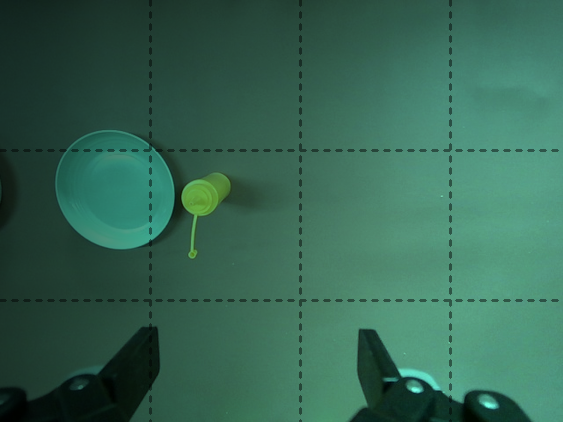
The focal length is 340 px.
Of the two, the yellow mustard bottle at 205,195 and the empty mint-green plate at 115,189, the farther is the empty mint-green plate.
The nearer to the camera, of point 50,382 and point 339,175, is point 339,175.
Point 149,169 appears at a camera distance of 57.0 cm.
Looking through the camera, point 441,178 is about 57.5 cm away.
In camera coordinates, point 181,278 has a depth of 61.7 cm.
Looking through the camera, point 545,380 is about 65.1 cm away.
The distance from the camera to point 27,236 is 60.5 cm.
